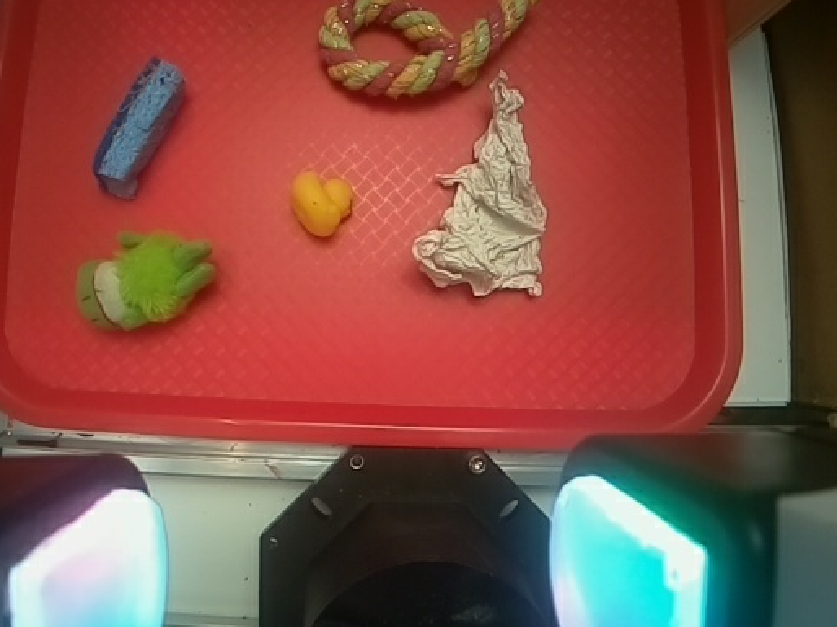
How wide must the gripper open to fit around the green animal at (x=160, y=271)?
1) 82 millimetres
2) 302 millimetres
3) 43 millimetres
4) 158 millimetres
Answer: 3) 43 millimetres
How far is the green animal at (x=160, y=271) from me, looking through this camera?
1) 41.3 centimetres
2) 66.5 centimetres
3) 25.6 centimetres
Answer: 3) 25.6 centimetres
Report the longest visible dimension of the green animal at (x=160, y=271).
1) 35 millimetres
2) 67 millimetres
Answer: 2) 67 millimetres
